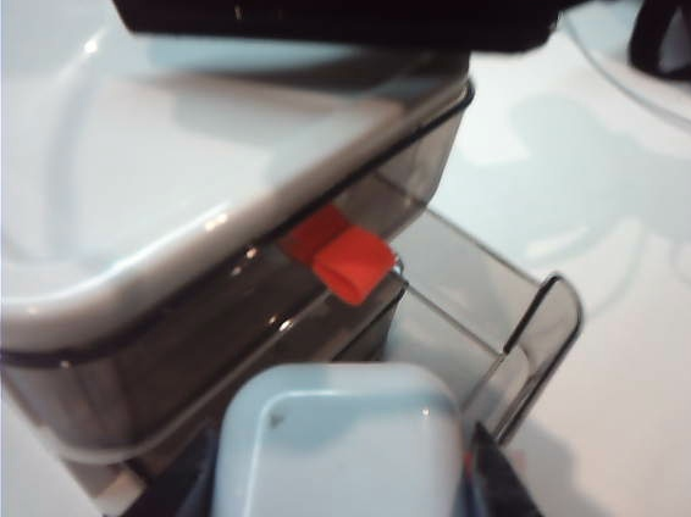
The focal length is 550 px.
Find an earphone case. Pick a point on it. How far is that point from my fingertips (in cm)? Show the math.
Where the fingertips would meet: pixel (346, 447), depth ≈ 9.5 cm
Earphone case: pixel (338, 443), depth ≈ 8.8 cm
Ahead = object depth − fingertip depth = 8.8 − 9.5 = -0.7 cm
Right of the fingertips ≈ -0.1 cm
Down from the fingertips ≈ -0.4 cm
Straight-line distance = √(ahead² + right² + down²) = √((-0.7)² + (-0.1)² + (-0.4)²) = 0.8 cm
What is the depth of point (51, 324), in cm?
7.9
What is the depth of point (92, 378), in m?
0.092
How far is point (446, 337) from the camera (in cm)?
27.0
